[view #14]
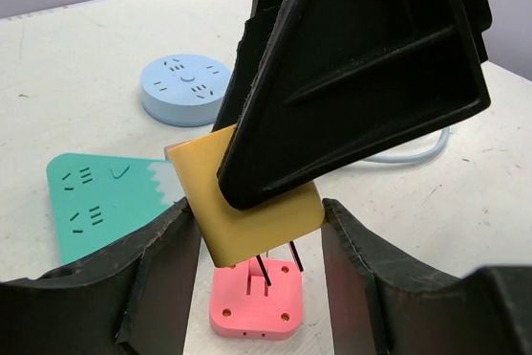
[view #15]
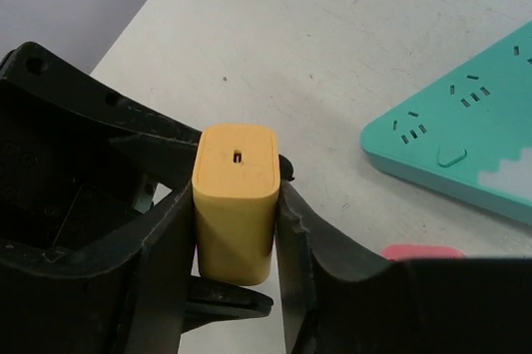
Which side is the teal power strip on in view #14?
left
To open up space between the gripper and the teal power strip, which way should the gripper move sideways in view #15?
left
